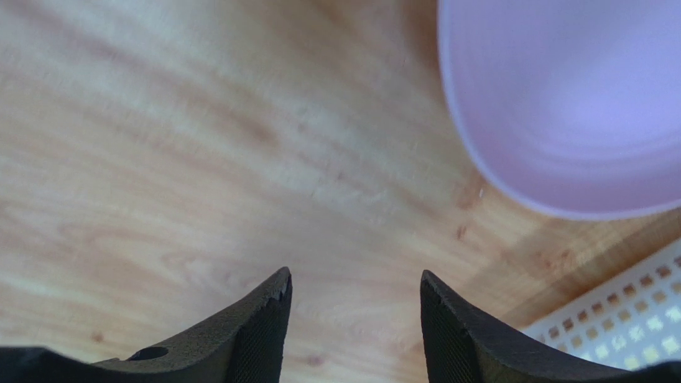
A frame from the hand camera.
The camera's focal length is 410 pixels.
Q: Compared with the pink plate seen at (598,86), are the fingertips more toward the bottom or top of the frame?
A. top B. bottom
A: B
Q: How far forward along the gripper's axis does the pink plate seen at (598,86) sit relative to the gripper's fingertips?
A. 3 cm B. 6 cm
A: B
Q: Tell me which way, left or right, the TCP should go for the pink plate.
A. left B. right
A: B
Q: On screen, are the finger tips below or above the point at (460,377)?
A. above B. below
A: A
